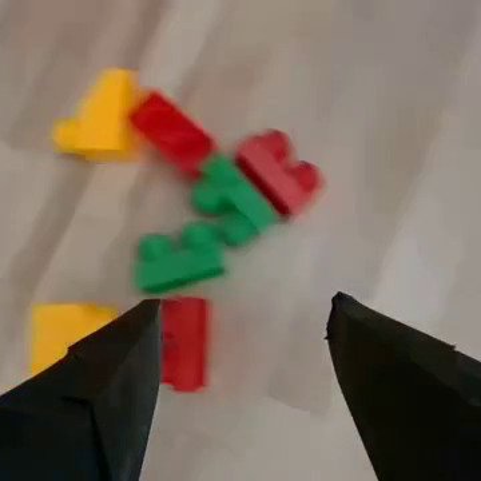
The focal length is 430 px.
Prompt: Approaching the red block near (163, 124): gripper down or up in the image? Return JSON.
Response: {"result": "up"}

Prompt: Considering only the image, should the red block near (163, 124) be slid left or right to align with the gripper? Return JSON.
Response: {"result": "right"}

Prompt: Seen in this image, does the gripper lie left or right of the yellow block near (94, 135)? Return JSON.
Response: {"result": "right"}

Prompt: If we drive the gripper forward 6.9 inches, do the fingertips go past the point where they'd be even with the red block near (163, 124)? Return JSON.
Response: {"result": false}

